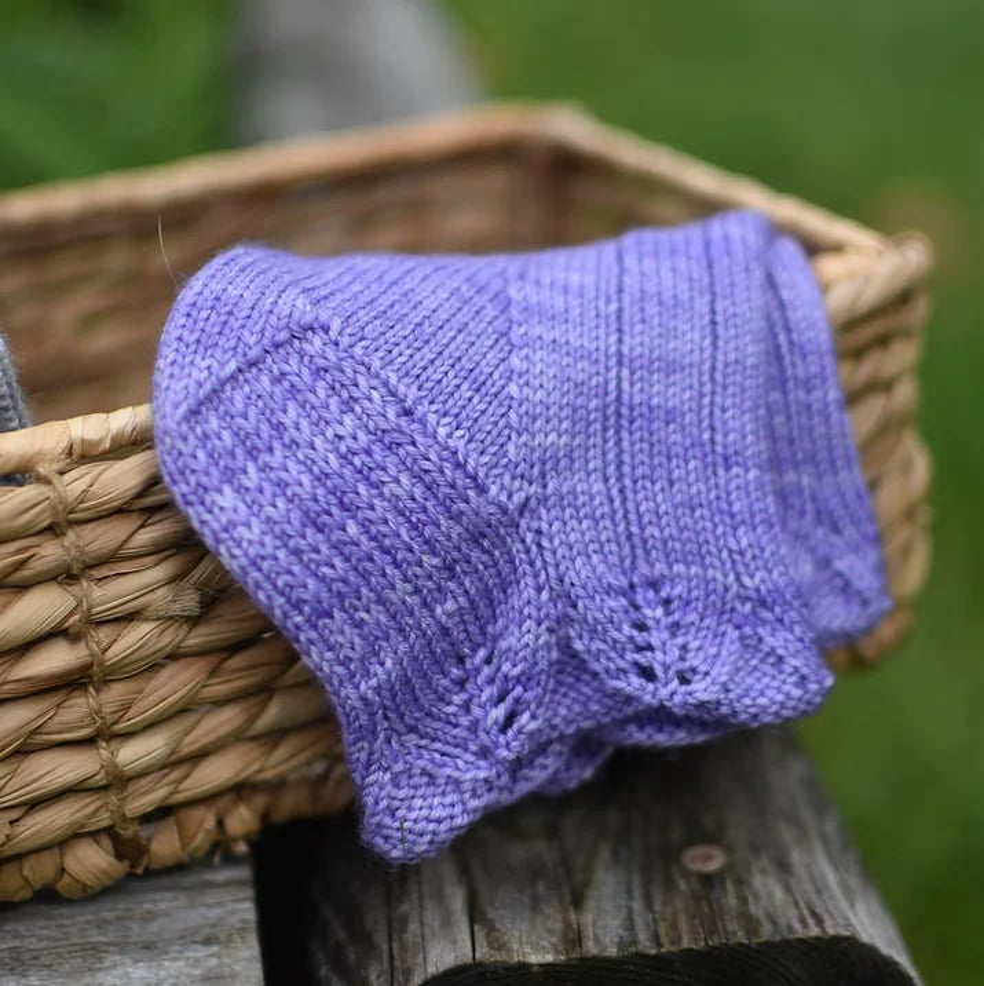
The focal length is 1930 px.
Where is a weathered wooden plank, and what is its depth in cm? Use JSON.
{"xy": [596, 884], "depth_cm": 28.8}
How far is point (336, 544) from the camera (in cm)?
25.2
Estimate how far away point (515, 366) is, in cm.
27.4
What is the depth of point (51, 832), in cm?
26.7
